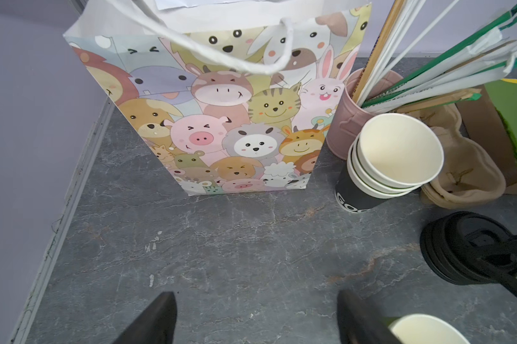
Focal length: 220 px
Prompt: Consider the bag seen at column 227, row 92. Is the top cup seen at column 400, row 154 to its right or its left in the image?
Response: right

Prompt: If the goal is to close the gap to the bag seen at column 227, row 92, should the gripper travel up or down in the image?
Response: up

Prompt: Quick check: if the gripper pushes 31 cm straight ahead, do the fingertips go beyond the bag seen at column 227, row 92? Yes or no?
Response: Yes.

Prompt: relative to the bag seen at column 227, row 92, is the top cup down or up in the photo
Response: down

